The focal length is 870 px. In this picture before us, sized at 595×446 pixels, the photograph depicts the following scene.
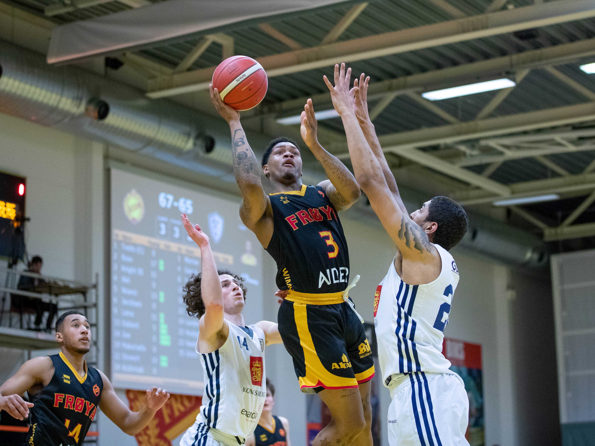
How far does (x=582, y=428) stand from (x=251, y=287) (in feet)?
32.0

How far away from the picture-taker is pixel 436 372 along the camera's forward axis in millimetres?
4490

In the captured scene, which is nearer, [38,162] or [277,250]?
[277,250]

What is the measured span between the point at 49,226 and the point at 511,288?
13824mm

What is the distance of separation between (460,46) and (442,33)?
2302 mm

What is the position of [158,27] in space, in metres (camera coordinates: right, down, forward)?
(-1.71, -2.41, 10.73)

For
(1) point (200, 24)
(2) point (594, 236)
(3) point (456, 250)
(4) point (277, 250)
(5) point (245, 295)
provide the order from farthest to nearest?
(2) point (594, 236) > (3) point (456, 250) > (1) point (200, 24) > (5) point (245, 295) > (4) point (277, 250)

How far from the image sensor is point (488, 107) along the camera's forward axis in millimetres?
15166

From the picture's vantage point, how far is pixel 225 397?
5632 millimetres

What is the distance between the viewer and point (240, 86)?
5549mm

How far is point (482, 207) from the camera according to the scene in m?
22.5

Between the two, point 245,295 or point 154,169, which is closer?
point 245,295

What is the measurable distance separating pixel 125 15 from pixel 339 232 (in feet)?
22.0

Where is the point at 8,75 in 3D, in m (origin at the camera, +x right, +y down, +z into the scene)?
(-3.70, -1.88, 11.16)

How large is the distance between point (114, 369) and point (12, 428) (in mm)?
2991

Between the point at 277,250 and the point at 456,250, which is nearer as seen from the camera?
the point at 277,250

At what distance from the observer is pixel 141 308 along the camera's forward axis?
13731mm

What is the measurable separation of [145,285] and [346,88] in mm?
9364

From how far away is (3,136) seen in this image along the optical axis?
12.6 metres

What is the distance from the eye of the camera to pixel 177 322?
1429 cm

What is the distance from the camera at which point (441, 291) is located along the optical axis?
15.1 ft

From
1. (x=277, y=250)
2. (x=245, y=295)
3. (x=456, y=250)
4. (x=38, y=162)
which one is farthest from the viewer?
(x=456, y=250)

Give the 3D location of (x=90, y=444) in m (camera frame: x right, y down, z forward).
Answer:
(-3.03, 3.23, 12.72)
